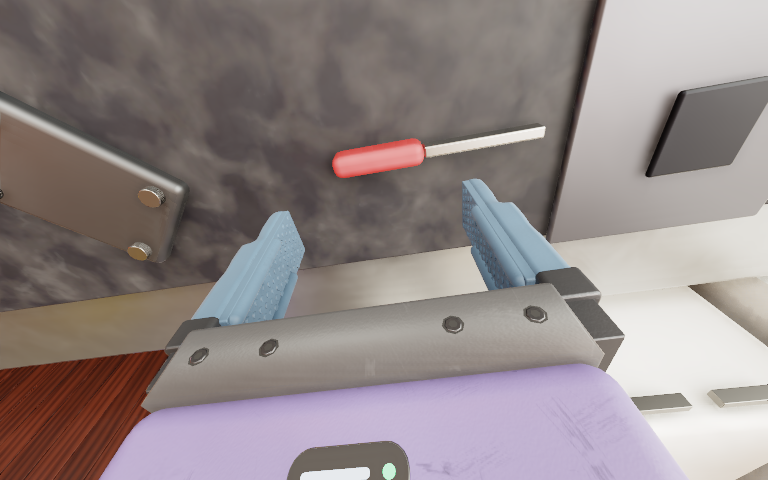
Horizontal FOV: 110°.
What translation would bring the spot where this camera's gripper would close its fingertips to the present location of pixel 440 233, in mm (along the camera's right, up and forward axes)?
(65, -6, 141)

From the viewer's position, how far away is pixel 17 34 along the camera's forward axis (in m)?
0.190

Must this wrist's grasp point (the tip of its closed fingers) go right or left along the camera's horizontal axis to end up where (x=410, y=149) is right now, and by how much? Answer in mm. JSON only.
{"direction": "right", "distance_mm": 26}

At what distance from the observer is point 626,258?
330mm

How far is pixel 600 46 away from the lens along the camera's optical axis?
0.631 feet

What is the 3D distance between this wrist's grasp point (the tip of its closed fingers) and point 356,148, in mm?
112

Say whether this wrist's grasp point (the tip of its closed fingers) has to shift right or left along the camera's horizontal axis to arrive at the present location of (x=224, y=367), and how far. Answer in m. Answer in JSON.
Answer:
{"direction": "left", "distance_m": 0.033}

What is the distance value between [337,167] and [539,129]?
0.555 feet

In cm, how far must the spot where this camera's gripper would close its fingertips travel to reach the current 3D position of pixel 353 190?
11.8

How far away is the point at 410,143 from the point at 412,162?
15 mm

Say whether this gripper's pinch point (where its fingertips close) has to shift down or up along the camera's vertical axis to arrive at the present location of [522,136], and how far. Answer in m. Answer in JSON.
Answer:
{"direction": "up", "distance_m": 0.073}

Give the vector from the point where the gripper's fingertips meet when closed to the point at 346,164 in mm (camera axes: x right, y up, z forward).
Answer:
(-28, 51, 75)

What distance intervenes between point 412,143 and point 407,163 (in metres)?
0.017

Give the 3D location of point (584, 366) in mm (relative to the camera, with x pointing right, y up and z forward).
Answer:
(36, -23, 49)

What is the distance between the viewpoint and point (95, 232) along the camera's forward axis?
0.268 metres

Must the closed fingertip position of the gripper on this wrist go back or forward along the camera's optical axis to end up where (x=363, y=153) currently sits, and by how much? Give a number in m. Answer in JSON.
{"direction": "forward", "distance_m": 0.074}

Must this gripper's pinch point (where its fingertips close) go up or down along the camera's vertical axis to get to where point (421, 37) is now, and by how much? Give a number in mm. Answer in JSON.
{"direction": "up", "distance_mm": 134}

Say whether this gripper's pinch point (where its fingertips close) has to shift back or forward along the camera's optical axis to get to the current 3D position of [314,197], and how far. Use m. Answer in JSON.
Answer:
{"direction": "forward", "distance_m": 0.113}

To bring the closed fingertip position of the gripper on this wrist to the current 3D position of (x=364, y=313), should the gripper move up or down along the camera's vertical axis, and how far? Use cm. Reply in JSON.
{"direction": "down", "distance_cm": 3.1}

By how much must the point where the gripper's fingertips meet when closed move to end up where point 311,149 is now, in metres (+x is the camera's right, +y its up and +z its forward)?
(-0.061, 0.068, 0.086)
